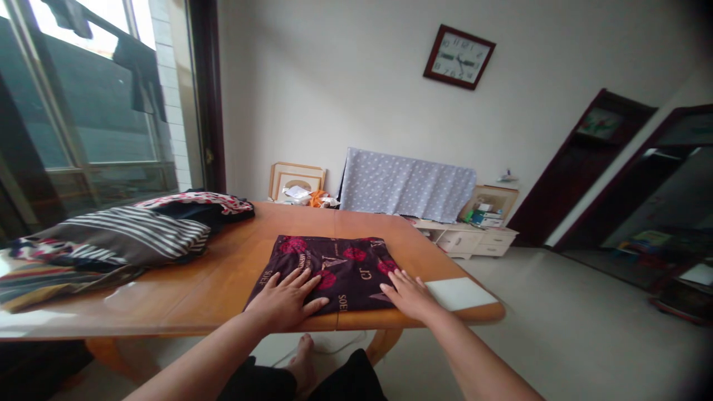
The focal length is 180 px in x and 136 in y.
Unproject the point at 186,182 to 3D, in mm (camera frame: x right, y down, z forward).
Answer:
(-1400, -256, 1450)

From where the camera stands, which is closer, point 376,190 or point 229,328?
point 229,328

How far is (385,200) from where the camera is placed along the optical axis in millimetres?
1714

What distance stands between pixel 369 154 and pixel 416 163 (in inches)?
18.00

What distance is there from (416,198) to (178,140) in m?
1.995

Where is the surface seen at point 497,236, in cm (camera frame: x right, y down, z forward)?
(157.9, 45.8, 202.4)

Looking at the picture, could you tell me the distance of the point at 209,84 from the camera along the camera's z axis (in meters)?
1.099

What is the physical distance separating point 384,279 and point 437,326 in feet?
0.577

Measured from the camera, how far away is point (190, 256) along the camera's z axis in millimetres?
487

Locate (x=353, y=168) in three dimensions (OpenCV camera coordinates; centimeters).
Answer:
(-4.1, -41.0, 147.1)

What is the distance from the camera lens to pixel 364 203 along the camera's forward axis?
5.585 ft

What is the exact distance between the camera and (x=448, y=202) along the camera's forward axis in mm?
1859

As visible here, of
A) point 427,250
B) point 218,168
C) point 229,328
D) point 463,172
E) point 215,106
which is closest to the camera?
point 229,328

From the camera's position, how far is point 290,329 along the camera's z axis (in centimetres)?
31.0

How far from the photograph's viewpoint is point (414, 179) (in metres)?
1.667

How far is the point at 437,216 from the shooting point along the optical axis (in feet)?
6.297

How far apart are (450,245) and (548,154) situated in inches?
70.61

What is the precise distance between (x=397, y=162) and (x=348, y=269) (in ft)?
4.421

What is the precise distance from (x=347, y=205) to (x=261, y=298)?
1352 mm

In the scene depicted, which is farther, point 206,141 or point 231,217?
point 206,141

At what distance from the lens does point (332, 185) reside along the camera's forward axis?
1.786 m

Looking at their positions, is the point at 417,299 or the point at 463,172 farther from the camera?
the point at 463,172

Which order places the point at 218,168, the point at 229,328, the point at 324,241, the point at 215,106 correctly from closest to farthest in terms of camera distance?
the point at 229,328
the point at 324,241
the point at 215,106
the point at 218,168
